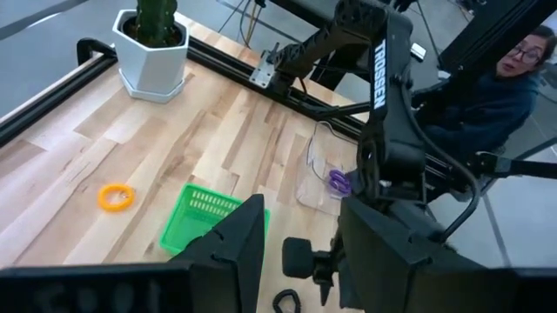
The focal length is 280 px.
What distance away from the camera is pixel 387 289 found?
0.232 ft

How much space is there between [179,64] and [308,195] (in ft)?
1.283

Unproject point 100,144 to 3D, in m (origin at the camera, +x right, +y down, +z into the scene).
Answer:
(-0.353, -0.028, 0.547)

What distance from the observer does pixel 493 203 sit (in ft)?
7.056

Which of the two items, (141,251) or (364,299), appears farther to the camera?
(141,251)

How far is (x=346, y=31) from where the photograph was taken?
0.447 metres

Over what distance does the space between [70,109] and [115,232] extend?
0.284 meters

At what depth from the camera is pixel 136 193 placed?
1.693 feet

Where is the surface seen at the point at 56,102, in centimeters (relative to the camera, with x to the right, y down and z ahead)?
(-44.2, -11.2, 54.7)

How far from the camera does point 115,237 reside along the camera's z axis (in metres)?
0.459

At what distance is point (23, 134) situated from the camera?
49.8cm

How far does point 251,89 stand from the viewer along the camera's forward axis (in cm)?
76.9

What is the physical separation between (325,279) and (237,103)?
0.483 meters

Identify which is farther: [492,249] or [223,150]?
[492,249]

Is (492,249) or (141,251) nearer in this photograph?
(141,251)

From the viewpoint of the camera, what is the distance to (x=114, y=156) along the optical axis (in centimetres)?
54.3

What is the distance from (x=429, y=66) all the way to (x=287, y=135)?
83.2 centimetres
